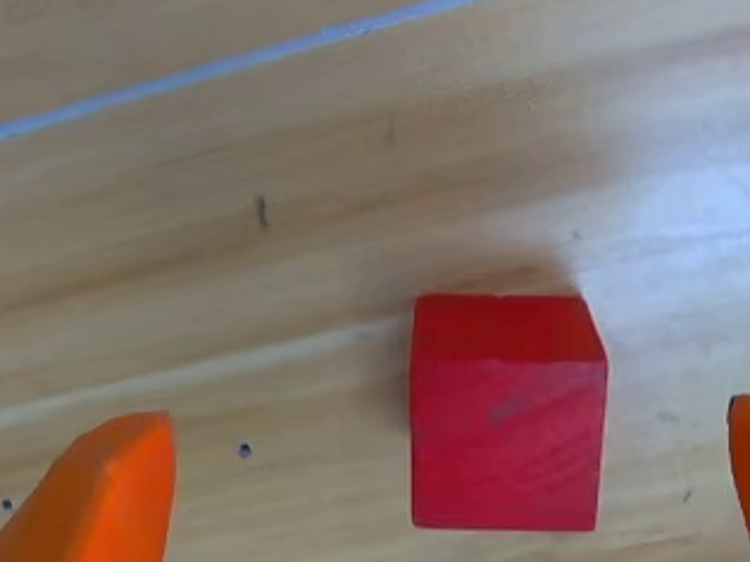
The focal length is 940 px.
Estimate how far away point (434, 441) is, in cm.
19.4
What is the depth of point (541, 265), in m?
0.22
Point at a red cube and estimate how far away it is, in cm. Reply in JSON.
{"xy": [505, 408], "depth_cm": 19.1}
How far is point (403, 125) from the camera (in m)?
0.21
